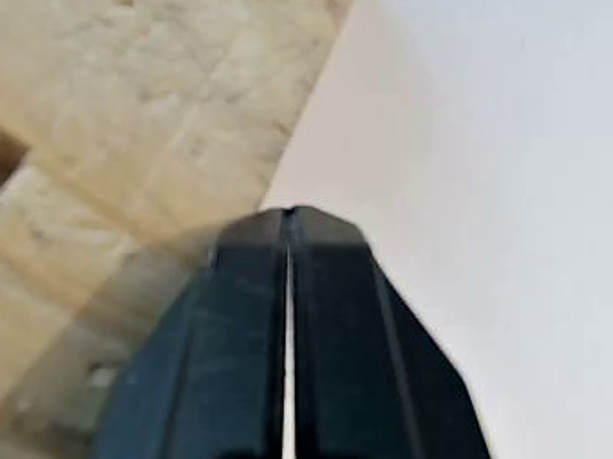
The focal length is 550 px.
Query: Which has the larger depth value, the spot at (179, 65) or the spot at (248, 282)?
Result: That's the spot at (179, 65).
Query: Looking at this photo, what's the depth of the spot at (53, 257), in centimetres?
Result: 7.9 cm from the camera.
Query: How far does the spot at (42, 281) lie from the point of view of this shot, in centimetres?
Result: It's about 7.8 cm away.
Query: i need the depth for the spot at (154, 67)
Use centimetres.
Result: Estimated at 9.6 cm.
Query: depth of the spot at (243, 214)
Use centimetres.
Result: About 9.5 cm from the camera.
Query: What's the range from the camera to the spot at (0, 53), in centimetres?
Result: Somewhere near 8.3 cm.
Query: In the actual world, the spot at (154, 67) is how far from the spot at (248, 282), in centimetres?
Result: Roughly 4.8 cm in a straight line.
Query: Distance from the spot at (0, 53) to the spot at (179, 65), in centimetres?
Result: Best guess: 2.9 cm.
